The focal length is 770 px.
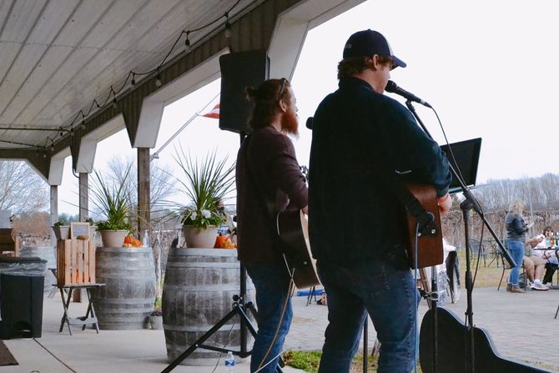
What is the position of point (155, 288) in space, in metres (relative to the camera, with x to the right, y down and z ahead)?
(-1.25, 1.03, 7.79)

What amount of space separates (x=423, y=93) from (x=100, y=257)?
4.90 metres

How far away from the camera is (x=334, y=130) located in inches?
107

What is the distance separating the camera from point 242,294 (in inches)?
192

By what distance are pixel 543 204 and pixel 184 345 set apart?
39.3ft

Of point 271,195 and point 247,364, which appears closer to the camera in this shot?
point 271,195

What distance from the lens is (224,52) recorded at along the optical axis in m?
7.33

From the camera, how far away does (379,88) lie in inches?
112

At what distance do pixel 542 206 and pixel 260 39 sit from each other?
10.7 meters

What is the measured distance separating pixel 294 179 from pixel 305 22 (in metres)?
3.08

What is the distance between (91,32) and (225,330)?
384 cm

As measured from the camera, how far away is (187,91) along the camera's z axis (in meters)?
9.13

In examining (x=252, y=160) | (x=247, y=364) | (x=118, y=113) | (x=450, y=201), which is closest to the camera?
(x=450, y=201)

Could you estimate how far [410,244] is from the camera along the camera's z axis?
2569 mm

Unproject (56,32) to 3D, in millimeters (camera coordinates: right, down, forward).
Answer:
(-2189, -1507, 7611)

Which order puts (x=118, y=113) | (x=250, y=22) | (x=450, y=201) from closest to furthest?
(x=450, y=201) → (x=250, y=22) → (x=118, y=113)

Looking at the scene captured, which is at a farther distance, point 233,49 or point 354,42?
point 233,49

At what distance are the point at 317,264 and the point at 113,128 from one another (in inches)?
377

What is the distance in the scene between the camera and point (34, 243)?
19701 mm

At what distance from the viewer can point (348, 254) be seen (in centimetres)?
260

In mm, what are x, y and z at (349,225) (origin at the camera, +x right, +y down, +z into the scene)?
(237, 133, 2611)

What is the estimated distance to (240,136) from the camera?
5468mm

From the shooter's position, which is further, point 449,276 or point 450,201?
point 449,276
